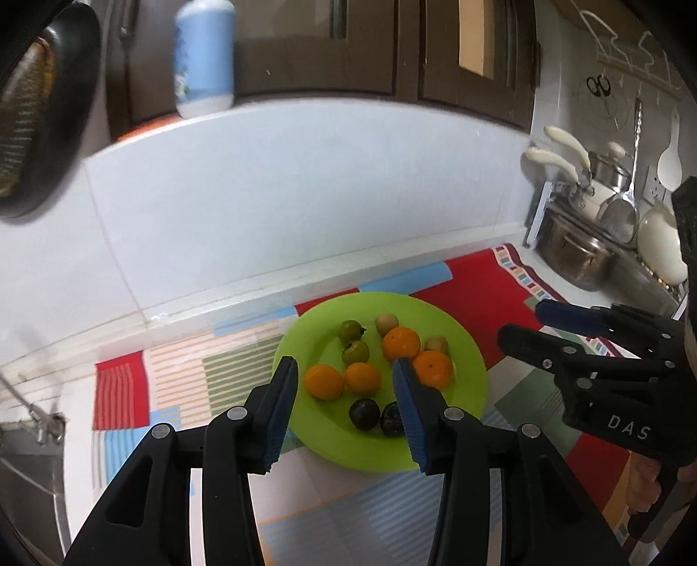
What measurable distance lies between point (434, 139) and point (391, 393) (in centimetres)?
30.4

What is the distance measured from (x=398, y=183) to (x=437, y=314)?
0.168 metres

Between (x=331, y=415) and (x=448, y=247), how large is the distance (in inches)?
12.17

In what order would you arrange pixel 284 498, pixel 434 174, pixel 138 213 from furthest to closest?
pixel 434 174
pixel 138 213
pixel 284 498

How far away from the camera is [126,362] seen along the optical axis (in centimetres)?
24.0

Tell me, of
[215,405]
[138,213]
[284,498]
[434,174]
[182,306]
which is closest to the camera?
[284,498]

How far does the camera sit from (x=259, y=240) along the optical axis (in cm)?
27.4

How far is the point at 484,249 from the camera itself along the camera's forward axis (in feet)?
1.438

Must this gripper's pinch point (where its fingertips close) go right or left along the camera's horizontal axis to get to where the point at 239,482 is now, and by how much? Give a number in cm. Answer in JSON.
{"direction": "left", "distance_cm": 2.6}

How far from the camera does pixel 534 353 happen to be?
109 mm

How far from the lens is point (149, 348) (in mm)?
259

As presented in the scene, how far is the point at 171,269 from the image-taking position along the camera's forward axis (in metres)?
0.243

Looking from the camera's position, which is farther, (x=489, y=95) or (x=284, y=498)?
(x=489, y=95)

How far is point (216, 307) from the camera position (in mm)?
284

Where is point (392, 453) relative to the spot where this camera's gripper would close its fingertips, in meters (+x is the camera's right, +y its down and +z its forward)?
(0.039, 0.096, 0.062)

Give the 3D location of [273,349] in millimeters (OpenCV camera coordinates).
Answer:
(-80, 60, 286)

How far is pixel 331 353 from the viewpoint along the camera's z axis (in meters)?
0.283

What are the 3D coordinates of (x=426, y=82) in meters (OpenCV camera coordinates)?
(0.118, -0.311, 0.285)

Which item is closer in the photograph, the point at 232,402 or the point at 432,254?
the point at 232,402

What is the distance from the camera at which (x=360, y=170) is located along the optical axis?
0.900 ft

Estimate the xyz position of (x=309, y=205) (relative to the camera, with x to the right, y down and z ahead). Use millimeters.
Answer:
(-39, -97, 276)

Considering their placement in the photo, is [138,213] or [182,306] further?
[182,306]

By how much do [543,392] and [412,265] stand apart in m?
0.254

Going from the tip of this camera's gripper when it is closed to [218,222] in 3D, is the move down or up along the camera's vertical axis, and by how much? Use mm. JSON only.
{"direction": "up", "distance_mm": 108}

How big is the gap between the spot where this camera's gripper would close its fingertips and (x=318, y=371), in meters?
0.112

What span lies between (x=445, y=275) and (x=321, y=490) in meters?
0.334

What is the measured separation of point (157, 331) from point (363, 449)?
0.260 meters
